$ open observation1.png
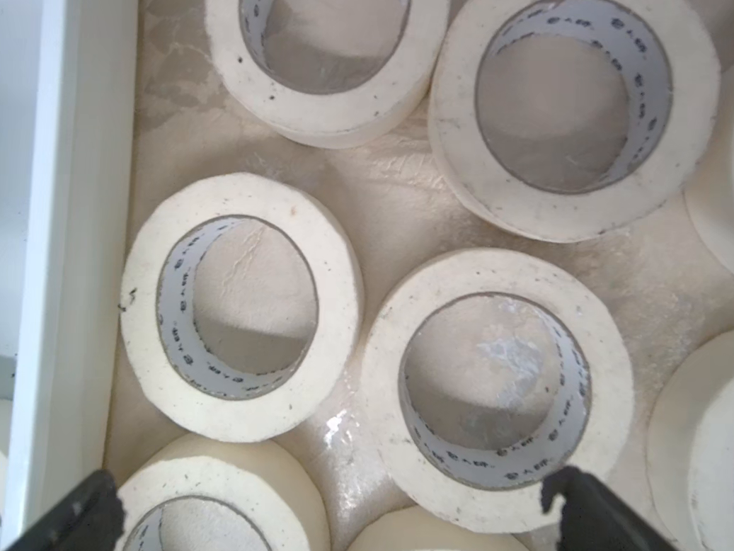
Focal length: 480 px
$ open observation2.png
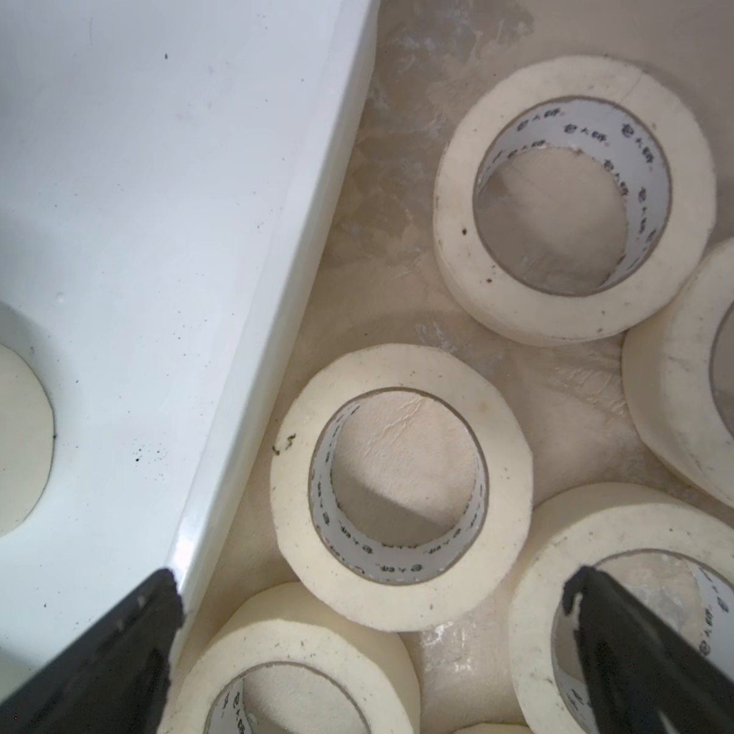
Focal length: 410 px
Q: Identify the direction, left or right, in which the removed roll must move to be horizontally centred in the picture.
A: Left.
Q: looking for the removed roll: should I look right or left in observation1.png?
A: Left.
